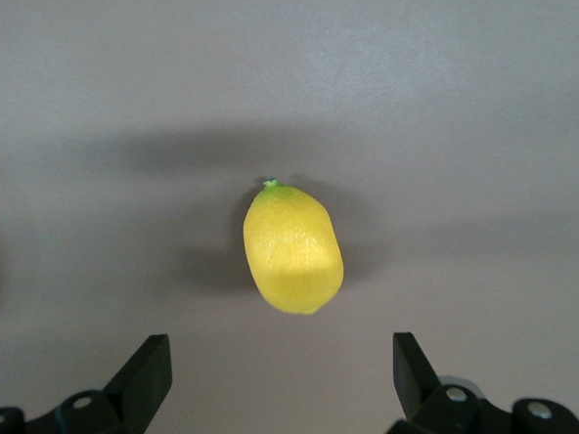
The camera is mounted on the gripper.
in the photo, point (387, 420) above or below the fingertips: below
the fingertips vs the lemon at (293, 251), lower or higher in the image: lower
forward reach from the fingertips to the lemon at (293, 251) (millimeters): 63
